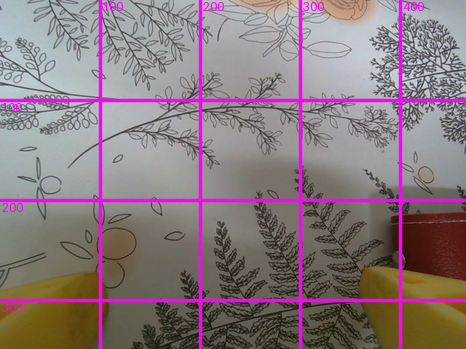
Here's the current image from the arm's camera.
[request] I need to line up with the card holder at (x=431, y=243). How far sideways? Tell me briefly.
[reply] Roughly 6.3 cm right.
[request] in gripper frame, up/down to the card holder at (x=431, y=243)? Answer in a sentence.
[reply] The card holder at (x=431, y=243) is 1.1 cm up.
